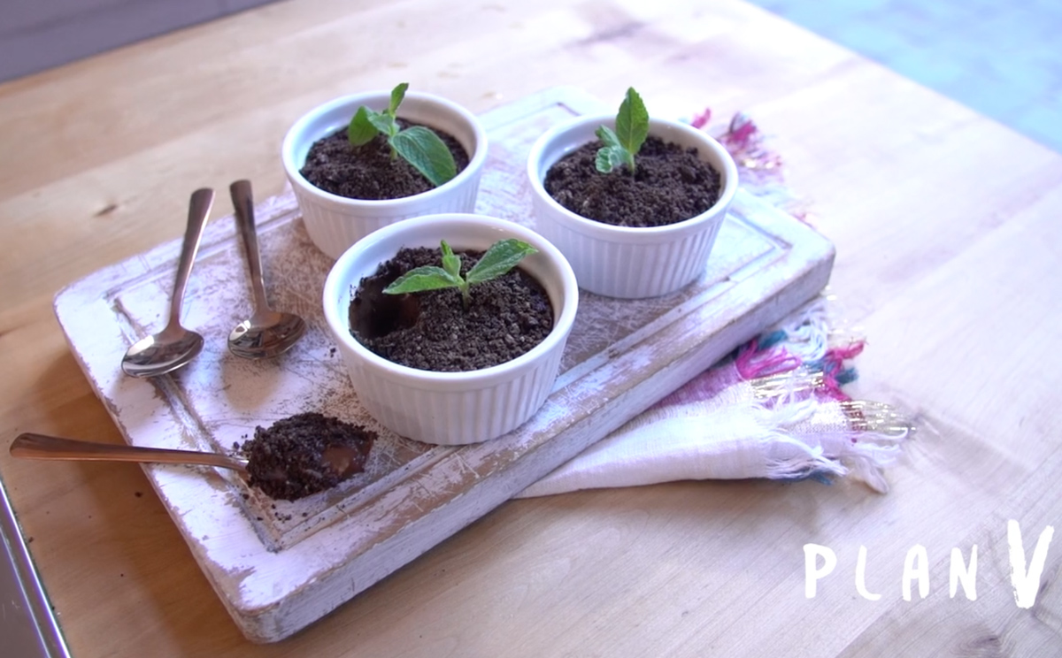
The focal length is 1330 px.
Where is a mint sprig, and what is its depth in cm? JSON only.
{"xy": [452, 270], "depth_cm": 48.7}
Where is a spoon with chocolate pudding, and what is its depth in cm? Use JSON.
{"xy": [262, 465], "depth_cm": 46.3}
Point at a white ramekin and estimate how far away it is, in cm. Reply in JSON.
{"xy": [451, 392], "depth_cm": 45.9}
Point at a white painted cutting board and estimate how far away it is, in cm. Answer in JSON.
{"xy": [400, 470], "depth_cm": 47.6}
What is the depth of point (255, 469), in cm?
46.3
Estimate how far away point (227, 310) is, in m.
0.537
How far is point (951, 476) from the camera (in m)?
0.507
